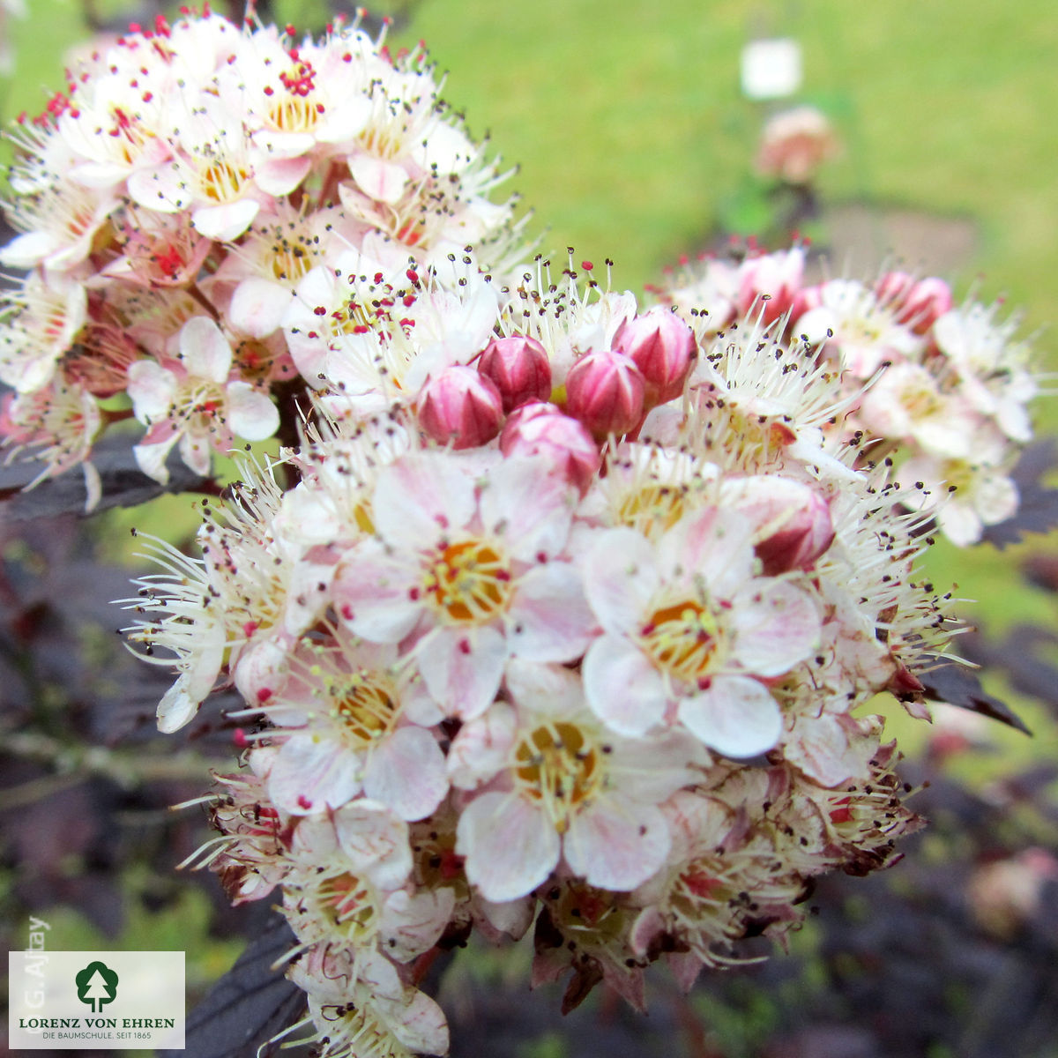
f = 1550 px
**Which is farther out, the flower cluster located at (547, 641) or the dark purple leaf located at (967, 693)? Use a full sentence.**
Between the flower cluster located at (547, 641) and the dark purple leaf located at (967, 693), the object deeper in the scene is the dark purple leaf.

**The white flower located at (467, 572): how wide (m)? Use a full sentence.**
The width across the white flower located at (467, 572) works out to 0.013 m.

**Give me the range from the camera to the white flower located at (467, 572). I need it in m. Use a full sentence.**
The distance between the lens and the white flower located at (467, 572) is 0.085 m.

